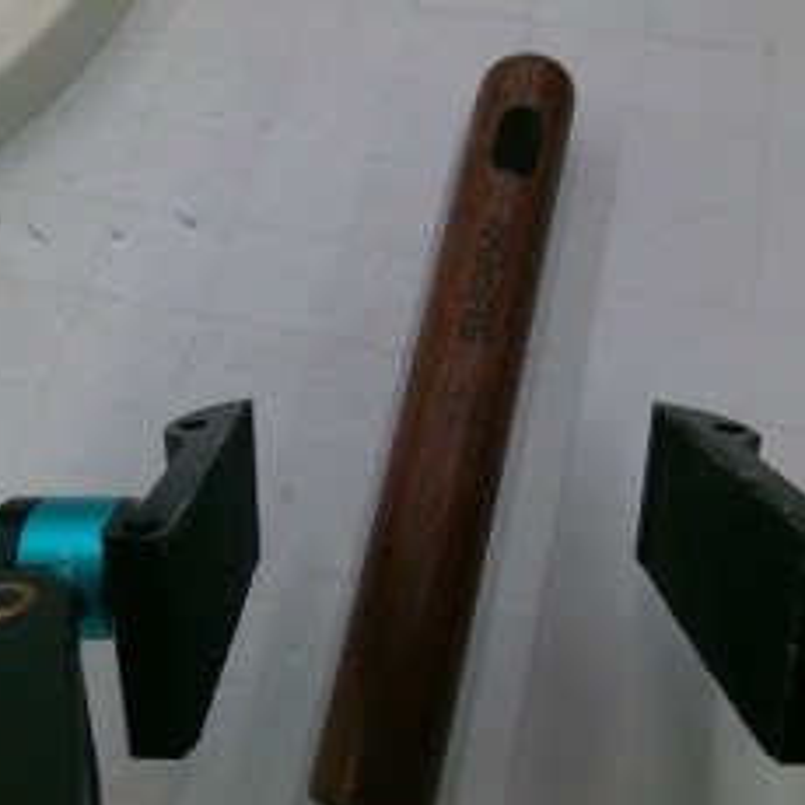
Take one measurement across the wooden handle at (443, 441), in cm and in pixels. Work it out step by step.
Physical size ≈ 1.7 cm
Opposite edges: (397, 431), (506, 456)
Apparent size = √((506 − 397)² + (456 − 431)²) = 112 px
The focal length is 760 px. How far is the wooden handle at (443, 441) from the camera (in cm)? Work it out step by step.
Distance from the camera = focal length × physical size / apparent size = 760 × 1.7 / 112 = 11.5 cm
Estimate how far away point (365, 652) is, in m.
0.106
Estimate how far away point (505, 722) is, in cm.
11.6
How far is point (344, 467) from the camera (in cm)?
13.1
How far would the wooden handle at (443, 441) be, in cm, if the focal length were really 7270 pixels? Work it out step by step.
Distance from the camera = focal length × physical size / apparent size = 7270 × 1.7 / 112 = 110.3 cm
